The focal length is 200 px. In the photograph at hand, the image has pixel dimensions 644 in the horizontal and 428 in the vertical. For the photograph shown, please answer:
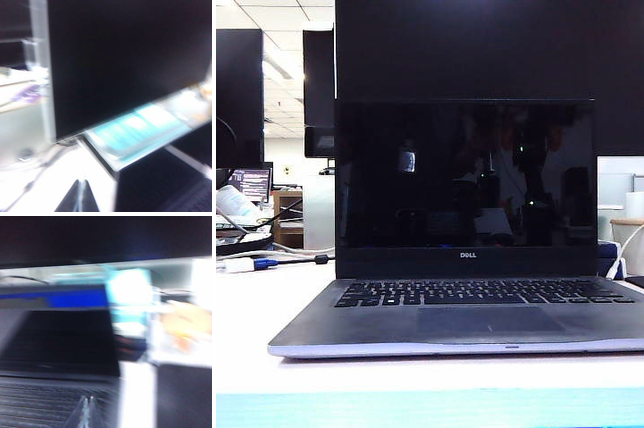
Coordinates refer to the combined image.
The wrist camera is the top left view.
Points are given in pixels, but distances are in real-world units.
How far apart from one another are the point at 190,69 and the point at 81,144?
0.38 meters

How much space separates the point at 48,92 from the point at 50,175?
278mm

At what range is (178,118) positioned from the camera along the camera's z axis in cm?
59.7

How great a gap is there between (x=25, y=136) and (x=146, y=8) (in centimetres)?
41.3

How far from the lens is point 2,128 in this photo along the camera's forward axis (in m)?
0.47

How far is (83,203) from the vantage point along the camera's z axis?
0.265 ft

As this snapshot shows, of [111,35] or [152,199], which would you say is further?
[152,199]

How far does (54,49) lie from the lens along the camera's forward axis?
29.9 centimetres

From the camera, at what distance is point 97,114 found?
414mm

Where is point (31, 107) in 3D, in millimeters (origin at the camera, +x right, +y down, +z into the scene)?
(-183, 4, 486)

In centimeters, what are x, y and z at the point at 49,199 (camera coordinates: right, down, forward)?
(-12.9, 21.2, 45.7)

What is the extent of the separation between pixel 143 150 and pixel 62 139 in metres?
0.21

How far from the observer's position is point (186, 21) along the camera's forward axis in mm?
480

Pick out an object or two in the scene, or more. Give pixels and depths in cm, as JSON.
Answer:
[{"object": "teal book", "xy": [137, 130], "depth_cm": 54.0}, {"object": "big monitor", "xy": [132, 66], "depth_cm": 42.3}]

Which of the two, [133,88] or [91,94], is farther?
[133,88]

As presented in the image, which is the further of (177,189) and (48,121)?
(177,189)

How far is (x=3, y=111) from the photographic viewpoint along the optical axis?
46.4cm

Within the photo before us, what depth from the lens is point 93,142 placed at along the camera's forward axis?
48.7cm
